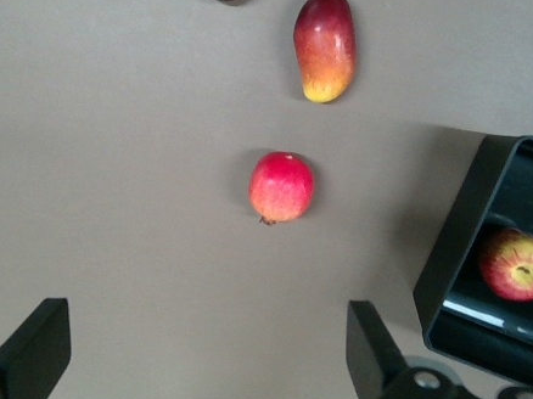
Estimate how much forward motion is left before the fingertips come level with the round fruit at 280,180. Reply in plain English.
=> In the gripper's forward direction, the gap from the tips to the round fruit at 280,180 measures 358 millimeters.
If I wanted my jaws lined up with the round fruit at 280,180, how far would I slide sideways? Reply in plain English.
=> The TCP must translate sideways to align with the round fruit at 280,180, by 57 millimeters right.
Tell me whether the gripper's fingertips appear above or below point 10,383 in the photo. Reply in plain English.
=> In the photo, the gripper's fingertips are above point 10,383.
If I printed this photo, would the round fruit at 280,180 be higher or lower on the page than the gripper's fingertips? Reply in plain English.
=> The round fruit at 280,180 is higher in the photo.
